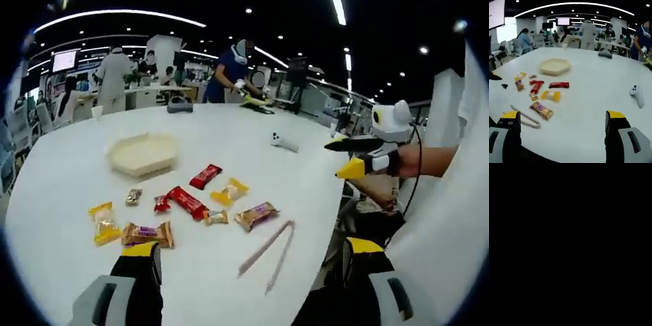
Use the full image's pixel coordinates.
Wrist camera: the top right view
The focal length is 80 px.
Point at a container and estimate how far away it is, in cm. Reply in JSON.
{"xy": [555, 66], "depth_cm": 55.2}
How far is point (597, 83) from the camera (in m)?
0.393
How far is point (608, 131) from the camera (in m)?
0.061
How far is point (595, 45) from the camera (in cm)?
282.3
